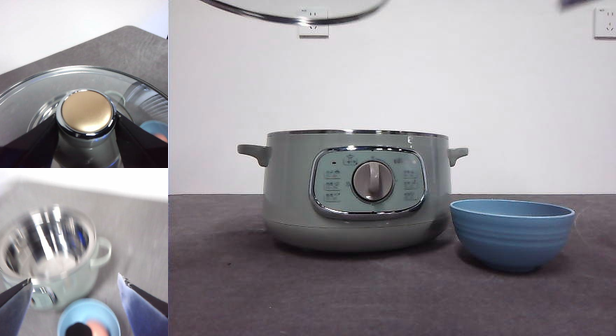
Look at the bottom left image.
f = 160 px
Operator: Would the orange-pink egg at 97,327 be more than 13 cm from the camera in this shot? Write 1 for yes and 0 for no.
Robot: 1
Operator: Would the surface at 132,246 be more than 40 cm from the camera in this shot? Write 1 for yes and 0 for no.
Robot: 1
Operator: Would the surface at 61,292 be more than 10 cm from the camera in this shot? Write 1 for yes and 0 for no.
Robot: 1
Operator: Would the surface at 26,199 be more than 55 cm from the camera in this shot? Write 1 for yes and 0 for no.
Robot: 1
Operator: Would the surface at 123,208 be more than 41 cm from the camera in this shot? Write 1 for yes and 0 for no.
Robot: 1
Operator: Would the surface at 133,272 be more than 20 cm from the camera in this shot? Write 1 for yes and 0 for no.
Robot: 1
